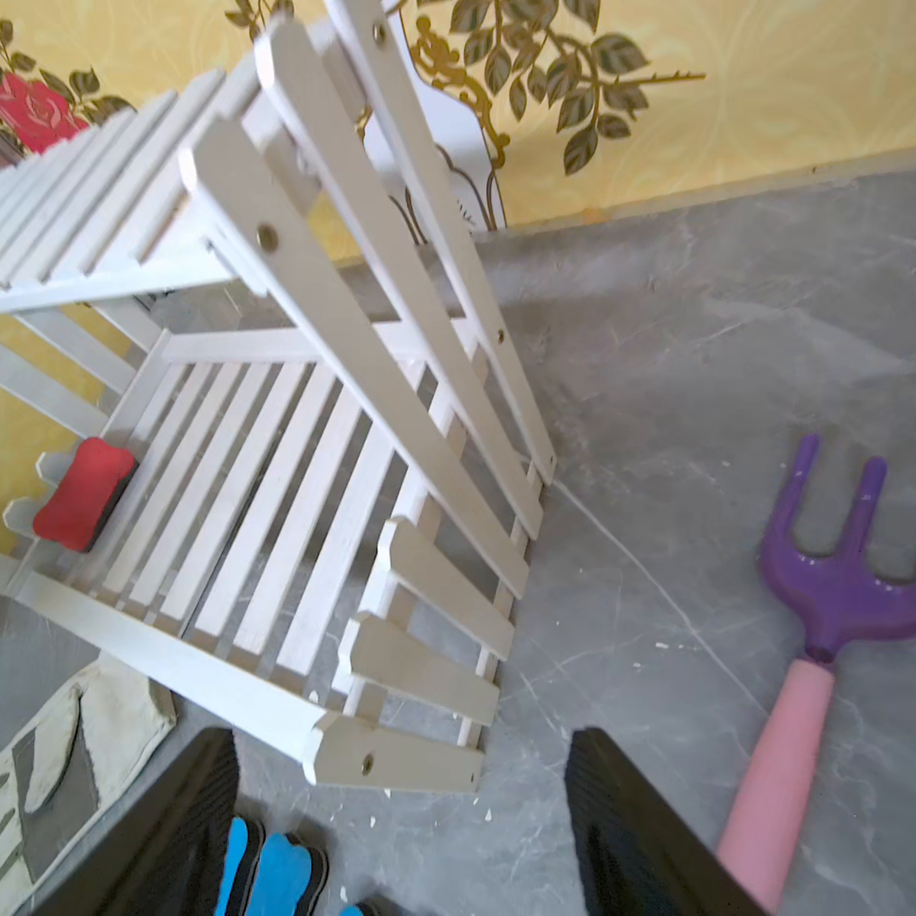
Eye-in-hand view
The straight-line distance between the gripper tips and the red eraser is 32.6 centimeters.
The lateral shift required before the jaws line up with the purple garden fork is 22.7 centimeters right.
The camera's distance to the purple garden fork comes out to 25.9 centimeters.
